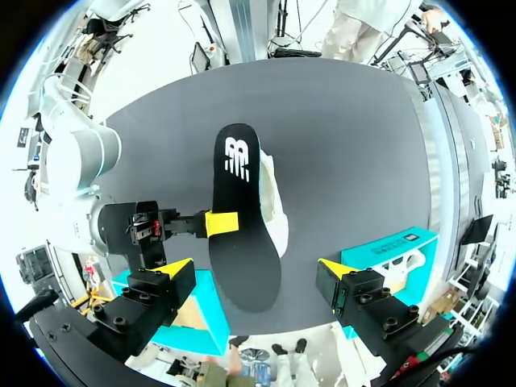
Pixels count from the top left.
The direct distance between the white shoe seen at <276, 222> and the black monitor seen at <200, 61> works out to 103.3 centimetres.
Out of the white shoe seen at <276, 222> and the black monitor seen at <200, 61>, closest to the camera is the white shoe.
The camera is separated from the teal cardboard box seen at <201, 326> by 51.2 centimetres.
